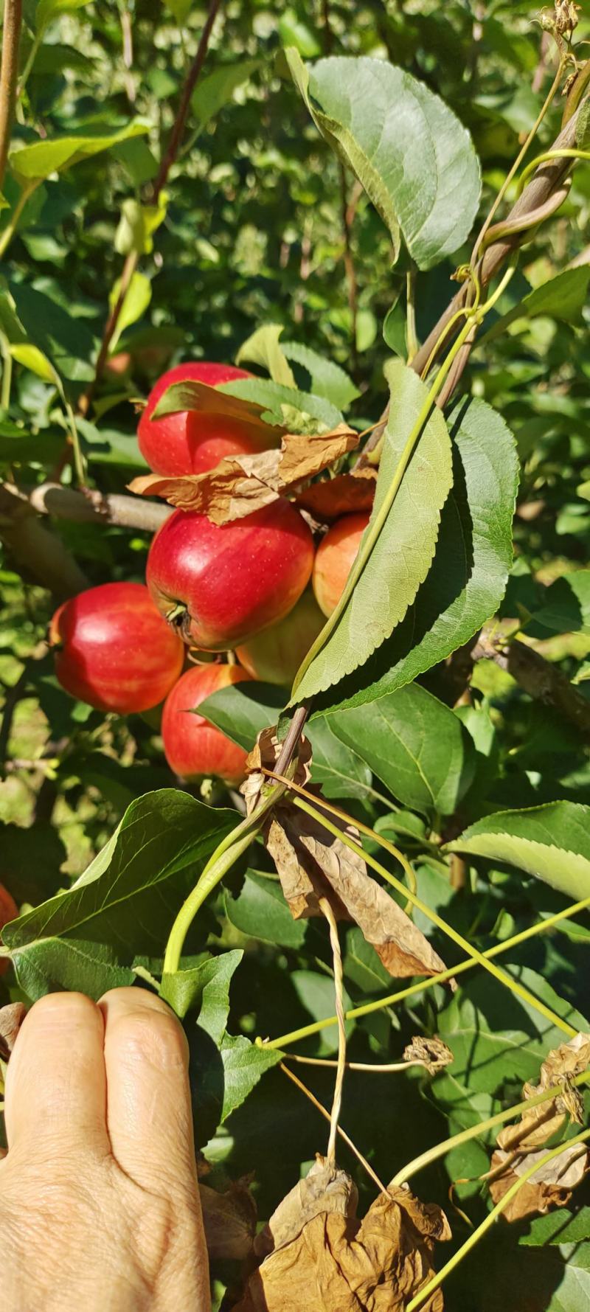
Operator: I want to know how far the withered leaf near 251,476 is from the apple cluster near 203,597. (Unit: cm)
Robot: 4.0 centimeters
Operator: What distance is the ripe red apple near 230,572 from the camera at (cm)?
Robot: 32.6 centimeters
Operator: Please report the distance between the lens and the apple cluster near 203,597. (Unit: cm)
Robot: 33.3 centimeters
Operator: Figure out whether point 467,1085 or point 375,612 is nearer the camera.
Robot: point 375,612
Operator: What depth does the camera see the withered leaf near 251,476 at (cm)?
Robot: 31.4 centimeters
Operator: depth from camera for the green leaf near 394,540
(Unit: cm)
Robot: 27.9 centimeters
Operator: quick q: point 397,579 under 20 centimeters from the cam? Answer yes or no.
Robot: no
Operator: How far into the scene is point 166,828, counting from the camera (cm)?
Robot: 29.1 centimeters
